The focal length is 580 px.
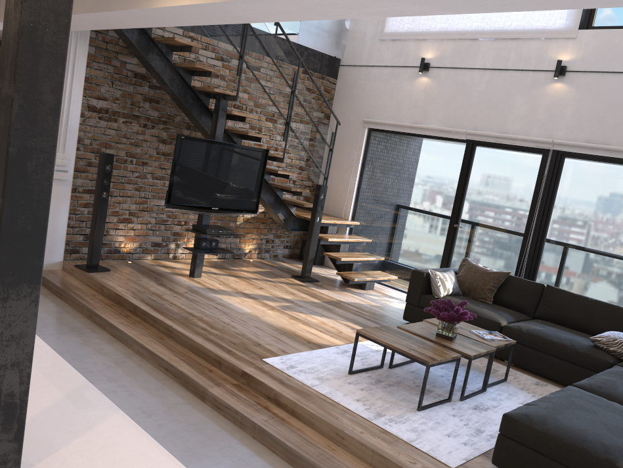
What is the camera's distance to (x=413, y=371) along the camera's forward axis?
15.3ft

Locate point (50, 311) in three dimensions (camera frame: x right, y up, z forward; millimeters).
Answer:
(-2299, -686, 5106)

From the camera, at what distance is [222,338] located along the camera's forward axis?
4.61 m

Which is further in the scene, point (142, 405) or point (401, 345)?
point (401, 345)

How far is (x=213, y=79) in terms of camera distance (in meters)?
6.94

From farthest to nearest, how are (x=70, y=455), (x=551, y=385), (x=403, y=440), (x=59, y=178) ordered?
(x=59, y=178) > (x=551, y=385) > (x=403, y=440) > (x=70, y=455)

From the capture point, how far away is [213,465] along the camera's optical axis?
3.18 meters

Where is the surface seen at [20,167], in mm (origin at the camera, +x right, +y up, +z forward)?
(-605, 137, 1202)

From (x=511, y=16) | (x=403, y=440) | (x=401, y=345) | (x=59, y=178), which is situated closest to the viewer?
(x=403, y=440)

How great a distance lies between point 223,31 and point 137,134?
5.03ft

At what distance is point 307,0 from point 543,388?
12.3 feet

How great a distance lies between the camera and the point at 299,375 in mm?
4129

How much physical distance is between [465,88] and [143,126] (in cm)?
379

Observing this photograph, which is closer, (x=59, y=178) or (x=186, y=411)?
(x=186, y=411)

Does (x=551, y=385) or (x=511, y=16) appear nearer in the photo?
(x=551, y=385)

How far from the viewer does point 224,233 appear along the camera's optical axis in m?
6.18

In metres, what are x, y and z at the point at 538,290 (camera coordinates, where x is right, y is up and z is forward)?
(2.28, -0.56, 5.87)

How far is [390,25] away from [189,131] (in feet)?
10.1

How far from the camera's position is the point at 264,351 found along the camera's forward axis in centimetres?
449

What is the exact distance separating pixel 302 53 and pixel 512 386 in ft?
16.8

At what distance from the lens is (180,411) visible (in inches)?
147

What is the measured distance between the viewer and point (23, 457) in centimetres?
142

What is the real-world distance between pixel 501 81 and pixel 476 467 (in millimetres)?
4748
